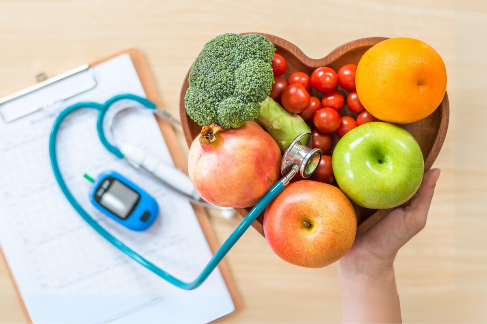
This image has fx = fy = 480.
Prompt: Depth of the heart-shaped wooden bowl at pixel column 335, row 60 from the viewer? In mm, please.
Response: 459 millimetres

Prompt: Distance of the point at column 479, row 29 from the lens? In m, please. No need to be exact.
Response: 0.53 metres

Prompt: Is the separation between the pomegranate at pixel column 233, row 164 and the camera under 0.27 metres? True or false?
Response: false

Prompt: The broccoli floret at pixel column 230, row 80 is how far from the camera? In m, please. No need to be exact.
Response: 0.41 metres

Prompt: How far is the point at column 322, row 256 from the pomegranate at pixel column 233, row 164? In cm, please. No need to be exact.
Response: 11 centimetres

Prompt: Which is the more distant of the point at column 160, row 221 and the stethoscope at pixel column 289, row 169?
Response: the point at column 160, row 221

